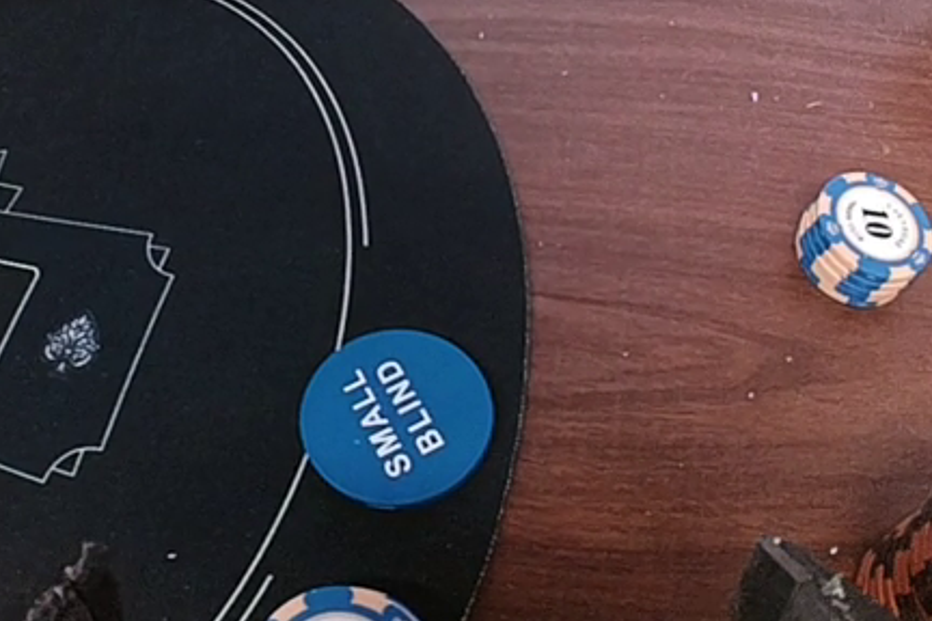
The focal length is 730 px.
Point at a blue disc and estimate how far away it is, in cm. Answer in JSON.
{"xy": [398, 415], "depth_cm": 17.8}
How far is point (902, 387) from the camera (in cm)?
17.4
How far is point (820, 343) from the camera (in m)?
0.186
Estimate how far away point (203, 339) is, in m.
0.200
